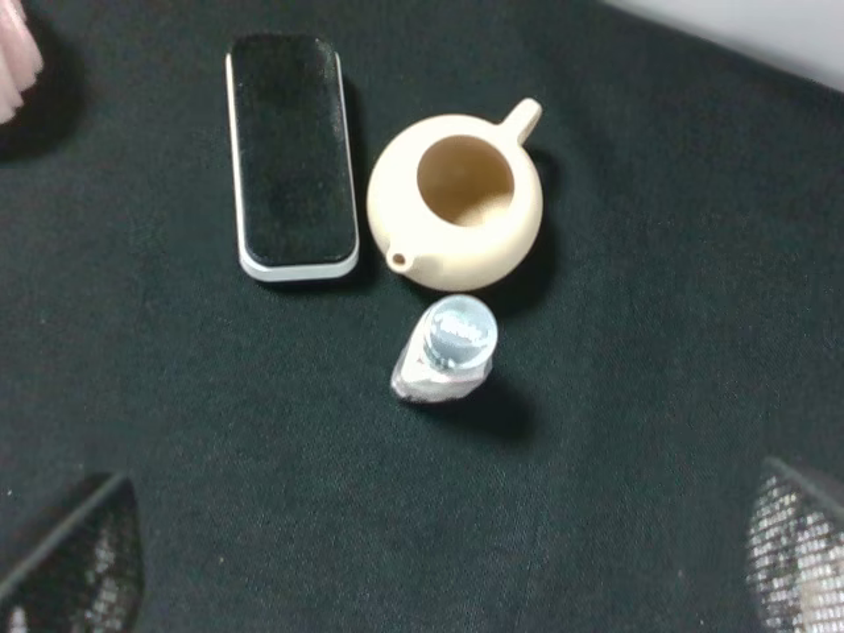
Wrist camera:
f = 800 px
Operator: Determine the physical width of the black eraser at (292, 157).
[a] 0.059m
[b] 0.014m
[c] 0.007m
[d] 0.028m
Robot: [a]
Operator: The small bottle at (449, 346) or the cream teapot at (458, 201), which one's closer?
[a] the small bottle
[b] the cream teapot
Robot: [a]
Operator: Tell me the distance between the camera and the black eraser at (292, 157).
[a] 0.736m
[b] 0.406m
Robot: [b]
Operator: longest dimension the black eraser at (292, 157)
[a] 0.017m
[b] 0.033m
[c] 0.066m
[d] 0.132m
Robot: [d]
